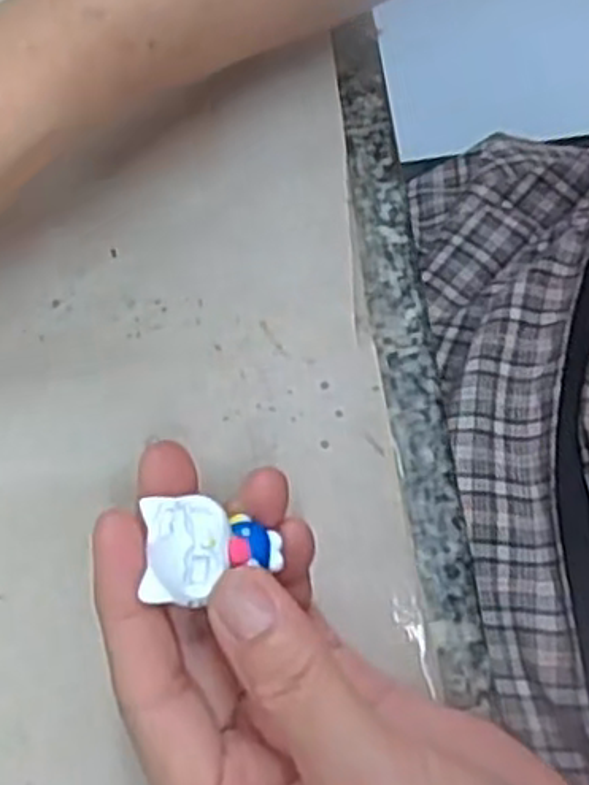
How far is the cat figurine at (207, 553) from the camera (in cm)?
24.2
